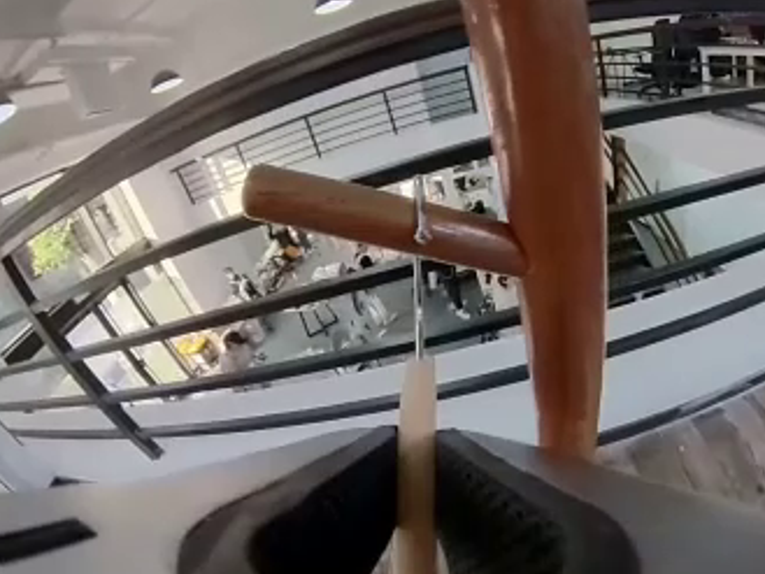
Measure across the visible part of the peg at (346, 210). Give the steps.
True size: about 8.6 cm
Endpoints: (242, 187), (521, 249)
Apparent size = sqrt((521 - 242)^2 + (249 - 187)^2) = 286 px
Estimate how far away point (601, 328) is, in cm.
12.5
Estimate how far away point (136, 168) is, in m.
0.523
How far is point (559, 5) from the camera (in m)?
0.071
